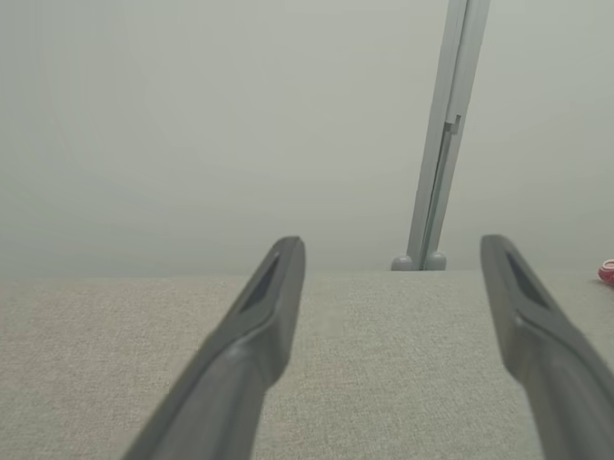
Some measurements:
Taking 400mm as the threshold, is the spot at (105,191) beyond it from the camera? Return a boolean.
True
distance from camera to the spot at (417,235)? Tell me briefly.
I'd say 803mm.
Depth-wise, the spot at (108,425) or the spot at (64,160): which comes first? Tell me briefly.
The spot at (108,425), by the look of it.
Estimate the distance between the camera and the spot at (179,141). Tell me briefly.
It's 689mm away.
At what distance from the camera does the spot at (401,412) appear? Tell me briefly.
Roughly 288mm.
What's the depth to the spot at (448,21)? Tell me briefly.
Roughly 653mm.
